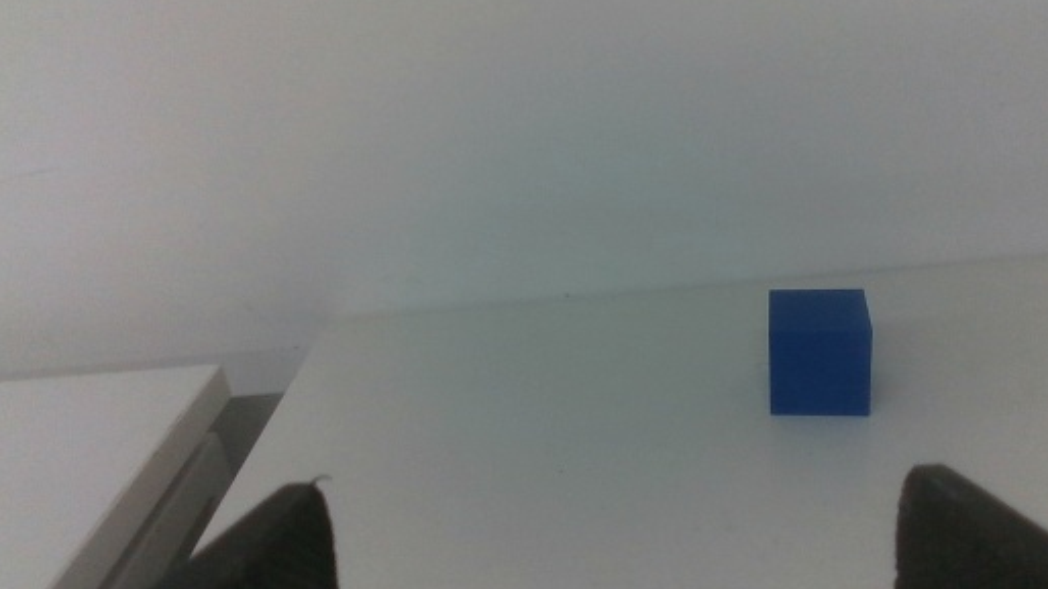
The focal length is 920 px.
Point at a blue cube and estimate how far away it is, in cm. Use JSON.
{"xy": [820, 351], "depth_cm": 47.1}
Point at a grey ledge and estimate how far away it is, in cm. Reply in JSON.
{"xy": [94, 471], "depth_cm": 51.3}
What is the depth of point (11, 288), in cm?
67.2
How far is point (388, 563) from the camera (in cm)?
42.1
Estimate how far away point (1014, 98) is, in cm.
60.2
